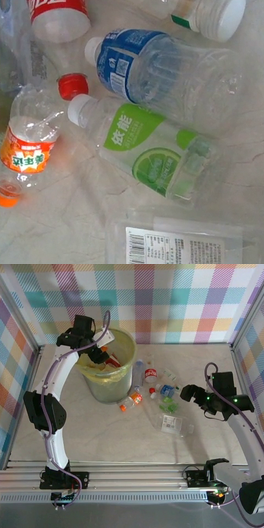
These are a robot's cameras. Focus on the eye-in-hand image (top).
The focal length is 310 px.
camera-nearest of the red-label bottle at (54, 2) and the blue-label bottle at (160, 69): The blue-label bottle.
distance camera to the green-label bottle at (152, 150): 24.5 centimeters.
width (the blue-label bottle at (160, 69)): 6.2 centimeters.
the green-label bottle at (152, 150) ↔ the red-label bottle at (54, 2) distance: 18.4 centimeters.
